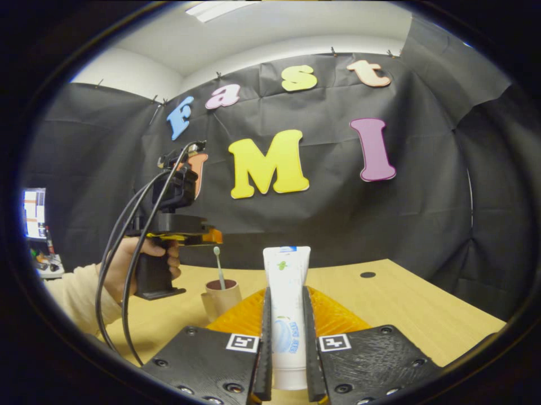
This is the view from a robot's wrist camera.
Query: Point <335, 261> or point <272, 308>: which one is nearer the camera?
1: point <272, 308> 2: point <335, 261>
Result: 1
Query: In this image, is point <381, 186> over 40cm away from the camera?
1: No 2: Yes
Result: 2
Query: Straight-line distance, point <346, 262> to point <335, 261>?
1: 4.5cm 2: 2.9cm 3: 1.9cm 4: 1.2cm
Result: 1
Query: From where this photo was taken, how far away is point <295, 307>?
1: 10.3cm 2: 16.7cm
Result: 1
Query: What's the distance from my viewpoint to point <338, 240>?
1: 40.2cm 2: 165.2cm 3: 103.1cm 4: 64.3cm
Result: 4
